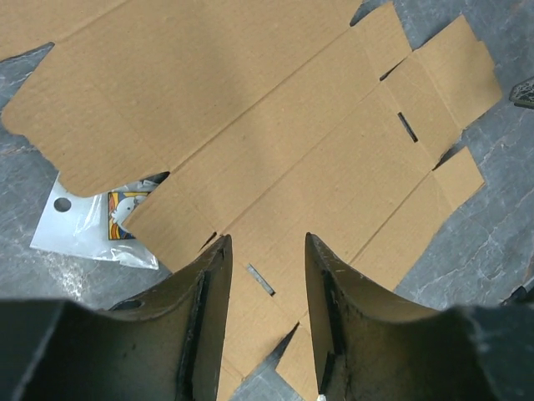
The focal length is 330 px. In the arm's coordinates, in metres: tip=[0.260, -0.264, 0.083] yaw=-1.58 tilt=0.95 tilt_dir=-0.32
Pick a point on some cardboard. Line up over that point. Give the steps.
Cardboard: at (294, 123)
Spot straight below the gripper: (225, 232)
Gap right in the picture ~ 0.050 m
Gap up in the picture ~ 0.075 m
Picture right, in the arm's axes = (cos(yaw), sin(yaw)) = (cos(-1.58), sin(-1.58)) = (-0.009, -1.000)
Picture up, in the arm's axes = (-sin(yaw), cos(yaw)) = (1.000, -0.009)
Move = gap right * picture right + gap up * picture up = 0.050 * (-0.009, -1.000) + 0.075 * (1.000, -0.009) = (0.075, -0.051) m
Goal = tip + move = (0.260, -0.264) + (0.075, -0.051) = (0.335, -0.315) m
Distance to move = sqrt(0.075**2 + (-0.051)**2) = 0.091 m
Lined up before the move (within 0.02 m)? 0.091 >= 0.02, so no
